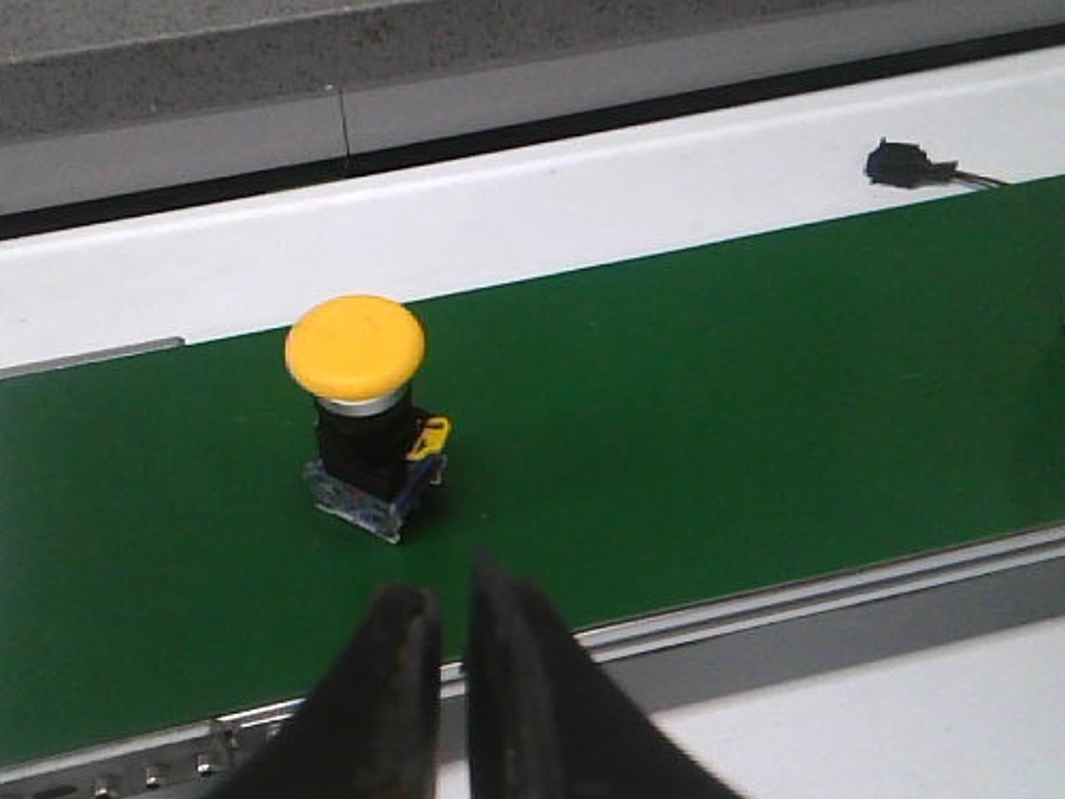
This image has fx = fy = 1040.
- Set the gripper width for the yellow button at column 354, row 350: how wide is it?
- Approx. 0.037 m.
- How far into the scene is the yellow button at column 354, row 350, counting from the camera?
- Approx. 0.279 m.
